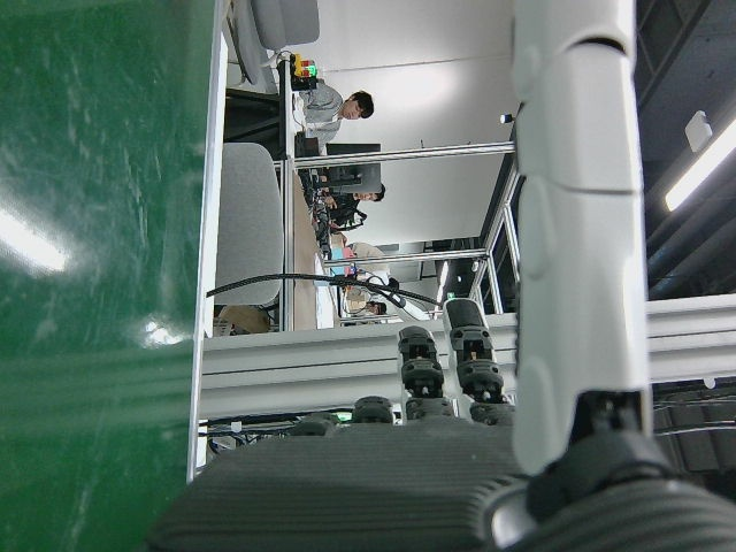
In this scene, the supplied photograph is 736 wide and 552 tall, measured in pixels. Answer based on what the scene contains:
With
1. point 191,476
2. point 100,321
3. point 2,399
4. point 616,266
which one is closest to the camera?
point 616,266

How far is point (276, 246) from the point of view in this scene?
4.781 feet

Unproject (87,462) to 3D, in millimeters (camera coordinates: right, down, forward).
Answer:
(-91, 59, 171)

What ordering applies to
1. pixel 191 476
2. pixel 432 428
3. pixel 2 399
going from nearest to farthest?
pixel 432 428, pixel 2 399, pixel 191 476

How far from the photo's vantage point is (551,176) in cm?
7.3

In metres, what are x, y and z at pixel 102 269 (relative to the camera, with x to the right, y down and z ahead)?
(-0.096, -0.004, 0.191)

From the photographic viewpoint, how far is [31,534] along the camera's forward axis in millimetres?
139

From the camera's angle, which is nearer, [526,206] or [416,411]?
[526,206]

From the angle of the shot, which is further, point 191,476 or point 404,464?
point 191,476

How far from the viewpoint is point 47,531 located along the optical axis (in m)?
0.15

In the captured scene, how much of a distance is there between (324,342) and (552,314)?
0.37m

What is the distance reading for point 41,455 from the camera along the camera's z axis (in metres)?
0.15

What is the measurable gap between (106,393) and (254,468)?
128 mm

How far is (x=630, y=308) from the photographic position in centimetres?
7.0

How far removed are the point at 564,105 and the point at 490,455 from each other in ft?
0.17

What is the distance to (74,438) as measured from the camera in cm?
16.4

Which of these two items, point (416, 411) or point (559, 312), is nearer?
point (559, 312)

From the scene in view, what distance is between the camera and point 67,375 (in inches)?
6.42

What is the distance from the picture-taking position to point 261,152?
145.5 cm

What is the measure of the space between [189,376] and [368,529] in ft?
0.73

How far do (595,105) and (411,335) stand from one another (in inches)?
7.21

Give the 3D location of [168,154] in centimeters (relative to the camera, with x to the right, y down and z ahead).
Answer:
(-10.0, -6.3, 26.6)
